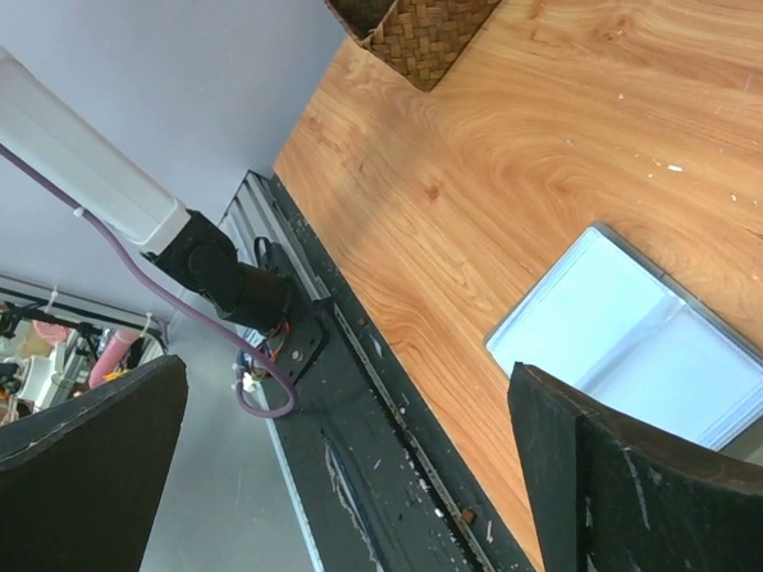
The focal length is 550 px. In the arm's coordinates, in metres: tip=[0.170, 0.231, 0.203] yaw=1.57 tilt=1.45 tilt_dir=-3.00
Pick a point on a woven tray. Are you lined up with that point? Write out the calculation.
Woven tray: at (415, 32)
Where the gripper would land if lowered vertically: (660, 470)
Gap right in the image ~ -0.088 m
Gap up in the image ~ 0.370 m
Image right, in the arm's axes = (cos(yaw), sin(yaw)) = (cos(1.57), sin(1.57)) = (0.001, 1.000)
Image up, in the arm's axes = (-sin(yaw), cos(yaw)) = (-1.000, 0.001)
Move = gap right * image right + gap up * image up = -0.088 * (0.001, 1.000) + 0.370 * (-1.000, 0.001) = (-0.370, -0.088) m
Target = tip + move = (0.170, 0.231) + (-0.370, -0.088) = (-0.200, 0.143) m
Length of the move = sqrt((-0.370)**2 + (-0.088)**2) = 0.380 m
Lined up (within 0.02 m)? 0.380 >= 0.02, so no
